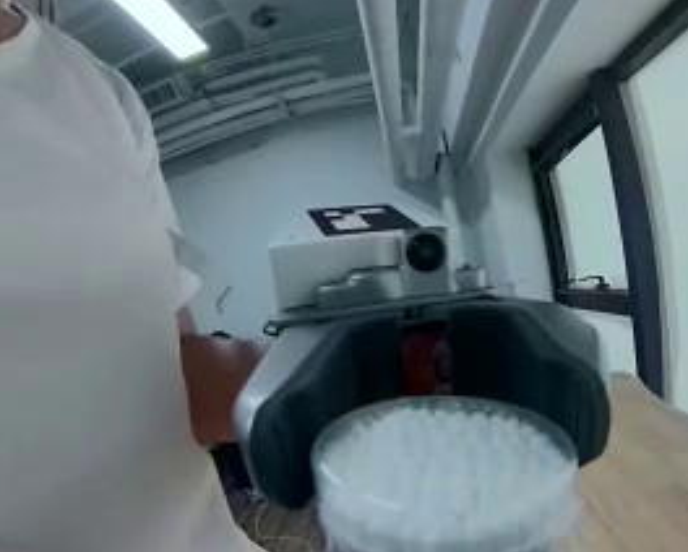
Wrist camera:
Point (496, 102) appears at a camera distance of 180.3 cm.
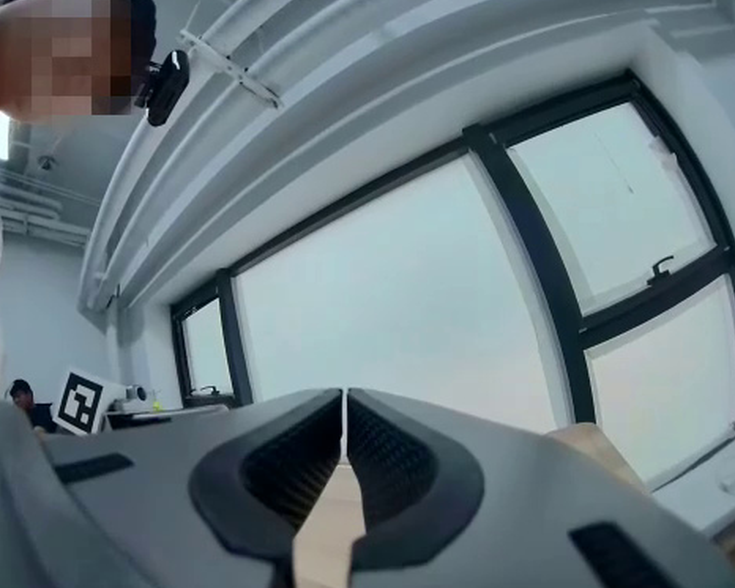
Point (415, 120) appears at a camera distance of 72.2 cm.
